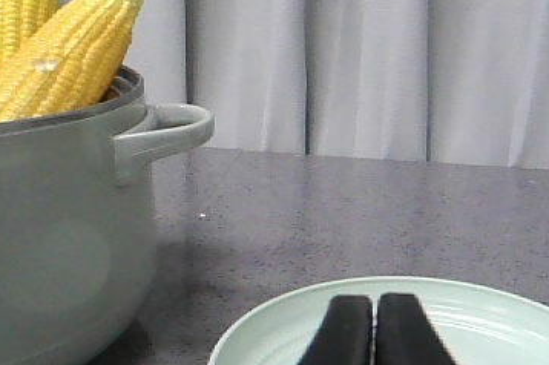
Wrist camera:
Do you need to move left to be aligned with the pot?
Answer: Yes.
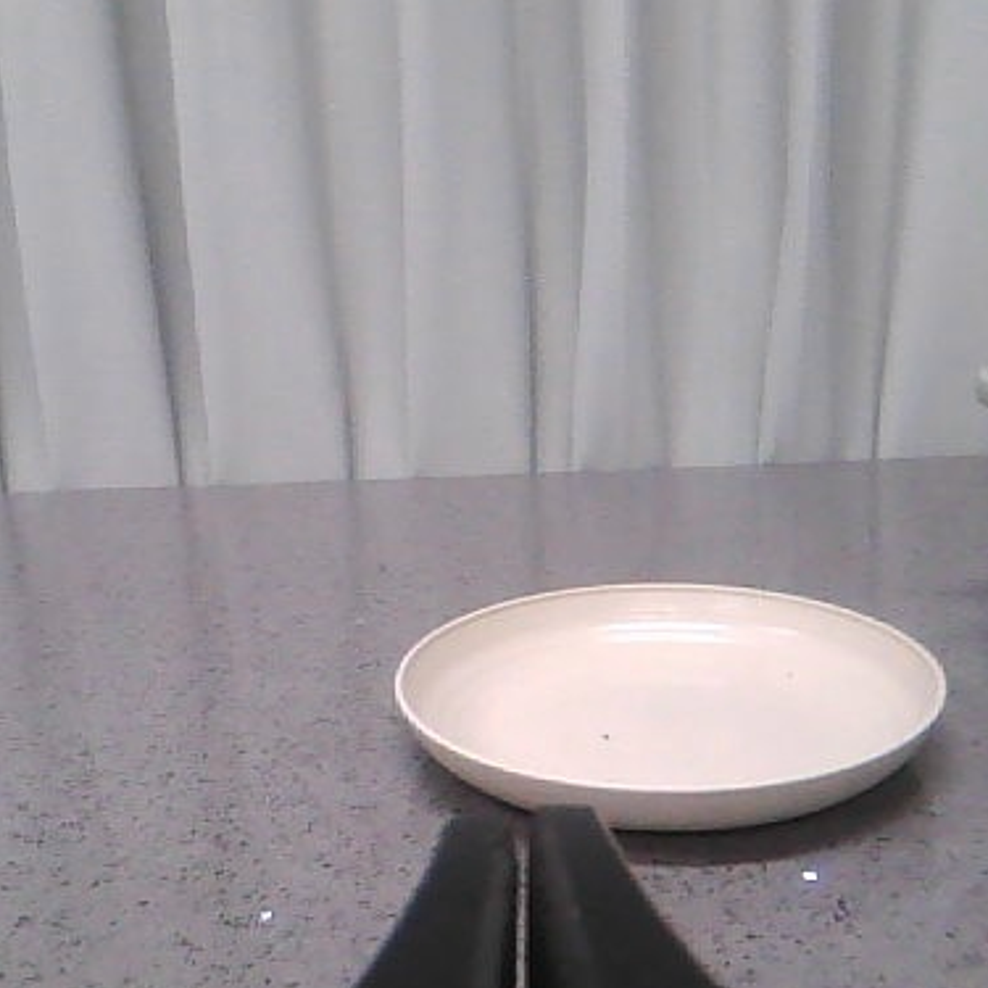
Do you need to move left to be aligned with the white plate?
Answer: No.
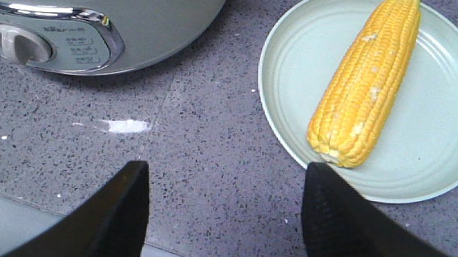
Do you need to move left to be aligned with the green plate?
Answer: No.
